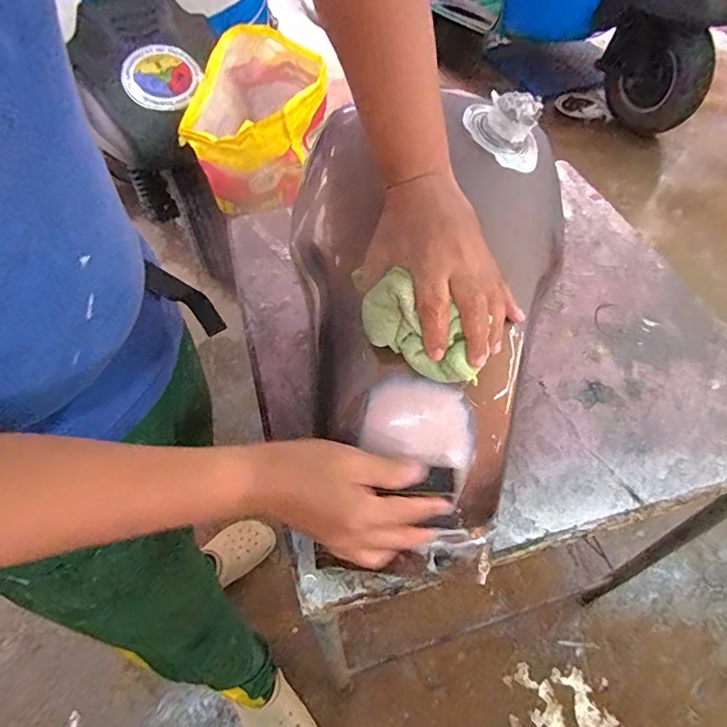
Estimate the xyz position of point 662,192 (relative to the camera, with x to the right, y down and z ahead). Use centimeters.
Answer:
(113.3, -64.9, 190.4)

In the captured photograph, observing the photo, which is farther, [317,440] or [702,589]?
[702,589]

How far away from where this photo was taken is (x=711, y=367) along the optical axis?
1.983ft

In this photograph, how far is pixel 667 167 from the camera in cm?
194.7

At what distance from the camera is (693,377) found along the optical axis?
1.959 ft

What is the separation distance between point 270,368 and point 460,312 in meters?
0.296

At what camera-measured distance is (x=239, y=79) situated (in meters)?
1.331

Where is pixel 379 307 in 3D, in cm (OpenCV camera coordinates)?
(1.3, -4.4, 40.2)

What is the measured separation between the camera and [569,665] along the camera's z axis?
103.9cm

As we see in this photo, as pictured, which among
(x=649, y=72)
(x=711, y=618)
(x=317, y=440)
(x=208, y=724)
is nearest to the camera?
(x=317, y=440)

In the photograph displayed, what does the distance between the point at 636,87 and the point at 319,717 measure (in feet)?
8.078

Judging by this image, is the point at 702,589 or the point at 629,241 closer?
the point at 629,241

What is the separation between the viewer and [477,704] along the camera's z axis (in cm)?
100.2

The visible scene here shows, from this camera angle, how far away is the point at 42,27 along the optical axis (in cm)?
26.0

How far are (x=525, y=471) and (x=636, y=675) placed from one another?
81.6 cm

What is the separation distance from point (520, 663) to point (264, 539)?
23.75 inches

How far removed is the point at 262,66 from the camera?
4.299 feet

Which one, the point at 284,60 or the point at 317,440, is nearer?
the point at 317,440

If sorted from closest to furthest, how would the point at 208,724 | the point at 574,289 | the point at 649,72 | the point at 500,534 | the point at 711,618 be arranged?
1. the point at 500,534
2. the point at 574,289
3. the point at 208,724
4. the point at 711,618
5. the point at 649,72

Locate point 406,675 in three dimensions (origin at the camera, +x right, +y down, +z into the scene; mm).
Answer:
(88, 644, 1036)

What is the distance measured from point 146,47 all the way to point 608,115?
6.373 ft

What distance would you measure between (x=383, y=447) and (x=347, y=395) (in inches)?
2.22

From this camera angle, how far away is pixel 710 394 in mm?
582
